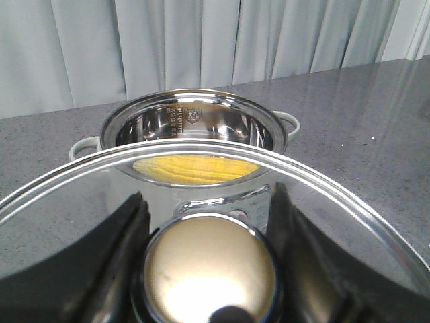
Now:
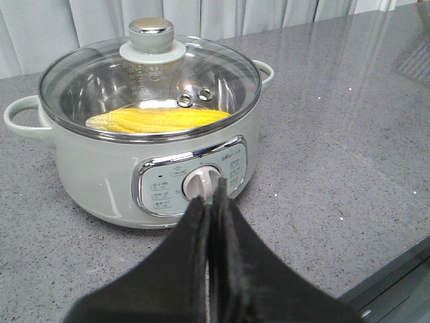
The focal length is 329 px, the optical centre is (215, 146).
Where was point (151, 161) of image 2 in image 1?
[189, 203]
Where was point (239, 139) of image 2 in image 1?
[266, 188]
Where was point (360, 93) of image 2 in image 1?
[382, 142]
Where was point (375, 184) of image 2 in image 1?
hidden
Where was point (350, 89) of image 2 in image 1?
[373, 137]
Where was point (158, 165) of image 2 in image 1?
[196, 207]
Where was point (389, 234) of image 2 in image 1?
hidden
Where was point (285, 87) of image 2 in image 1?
[310, 132]
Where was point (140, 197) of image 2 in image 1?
hidden
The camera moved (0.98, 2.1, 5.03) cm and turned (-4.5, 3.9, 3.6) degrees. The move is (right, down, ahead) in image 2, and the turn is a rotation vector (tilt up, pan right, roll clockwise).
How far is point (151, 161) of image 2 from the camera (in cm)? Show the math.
In image 1: (189, 203)
Lens distortion: small
Without the rotation = (189, 203) rotated by (4.5, -3.9, -3.6) degrees = (170, 179)
Disparity in x = 170 − 151 = 19 px
Pixels from centre = 170 − 215 = -45 px
Depth = (focal length × move right − pixels from centre × move ahead) / disparity = (329 × 0.98 − (-45) × 5.03) / 19 = (322.42 − (-226.35)) / 19 = 548.77 / 19 = 28.9 cm
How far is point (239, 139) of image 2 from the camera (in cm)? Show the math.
In image 1: (266, 188)
Lens distortion: small
Without the rotation = (266, 188) rotated by (4.5, -3.9, -3.6) degrees = (245, 159)
Disparity in y = 159 − 139 = 20 px
Pixels from centre = 159 − 146 = 13 px
Depth = (focal length × move down − pixels from centre × move ahead) / disparity = (329 × 2.1 − 13 × 5.03) / 20 = (690.9 − 65.39) / 20 = 625.51 / 20 = 31.3 cm
